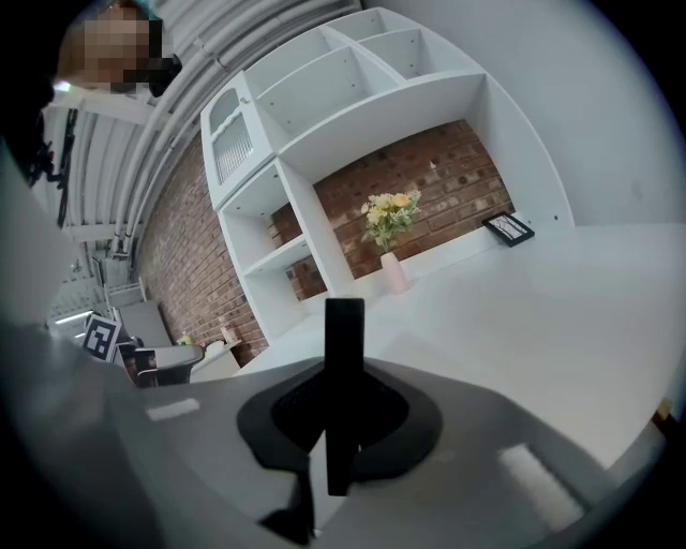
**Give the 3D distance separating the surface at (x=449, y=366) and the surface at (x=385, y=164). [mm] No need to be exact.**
706

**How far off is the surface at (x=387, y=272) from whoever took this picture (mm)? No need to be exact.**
463

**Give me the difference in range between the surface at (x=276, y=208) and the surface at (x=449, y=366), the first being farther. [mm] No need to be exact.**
468

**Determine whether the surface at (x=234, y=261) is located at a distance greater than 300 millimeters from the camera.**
Yes.

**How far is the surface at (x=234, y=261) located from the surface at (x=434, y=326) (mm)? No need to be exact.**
561

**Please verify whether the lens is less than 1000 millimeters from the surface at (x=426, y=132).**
Yes.

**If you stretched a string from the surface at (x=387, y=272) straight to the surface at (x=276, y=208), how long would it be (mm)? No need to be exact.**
513

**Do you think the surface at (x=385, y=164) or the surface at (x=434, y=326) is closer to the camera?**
surface at (x=434, y=326)

